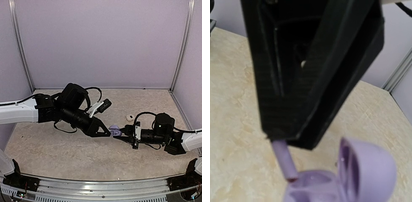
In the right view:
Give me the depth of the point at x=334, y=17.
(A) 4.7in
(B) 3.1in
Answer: (B) 3.1in
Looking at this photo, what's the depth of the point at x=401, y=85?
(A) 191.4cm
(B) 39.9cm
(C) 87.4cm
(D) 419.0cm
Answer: (C) 87.4cm
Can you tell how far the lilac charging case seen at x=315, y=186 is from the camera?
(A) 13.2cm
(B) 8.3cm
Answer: (B) 8.3cm
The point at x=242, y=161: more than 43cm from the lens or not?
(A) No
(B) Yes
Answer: (A) No
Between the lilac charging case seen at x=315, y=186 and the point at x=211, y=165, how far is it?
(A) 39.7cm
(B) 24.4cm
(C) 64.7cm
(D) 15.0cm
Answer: (B) 24.4cm
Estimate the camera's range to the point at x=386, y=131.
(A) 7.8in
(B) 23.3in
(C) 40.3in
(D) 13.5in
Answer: (B) 23.3in
